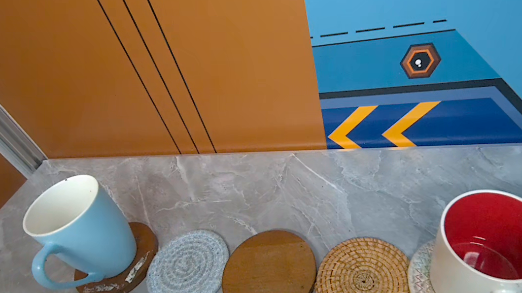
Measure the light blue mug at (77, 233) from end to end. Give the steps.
True size ≈ 11.7 cm
Edge pixels: (63, 180), (90, 282)
Size in pixels = sqrt((90 - 63)^2 + (282 - 180)^2) = 106 px
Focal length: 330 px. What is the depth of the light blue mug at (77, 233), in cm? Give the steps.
Depth = focal length * true size / size in pixels = 330 * 11.7 / 106 = 36.4 cm
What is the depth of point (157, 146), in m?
0.618
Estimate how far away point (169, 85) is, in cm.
51.8
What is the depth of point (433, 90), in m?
0.443
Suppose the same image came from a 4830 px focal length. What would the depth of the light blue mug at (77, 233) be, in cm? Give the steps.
Depth = focal length * true size / size in pixels = 4830 * 11.7 / 106 = 533.1 cm
